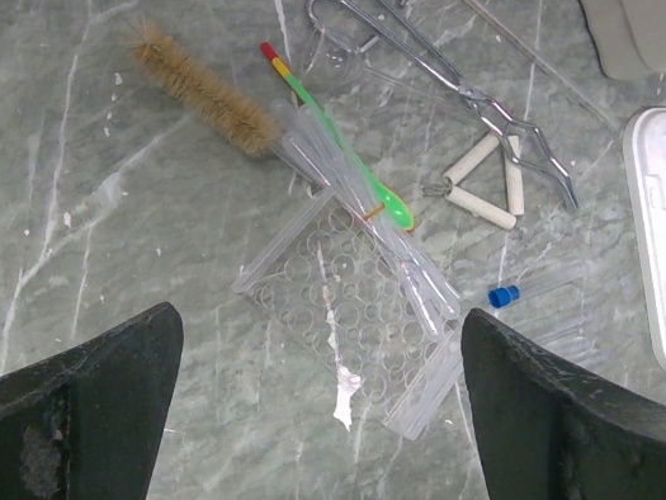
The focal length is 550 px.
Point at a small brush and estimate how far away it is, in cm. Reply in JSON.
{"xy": [207, 95], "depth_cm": 29.7}
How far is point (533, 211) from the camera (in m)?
0.395
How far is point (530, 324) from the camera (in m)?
0.386
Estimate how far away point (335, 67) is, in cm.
34.8
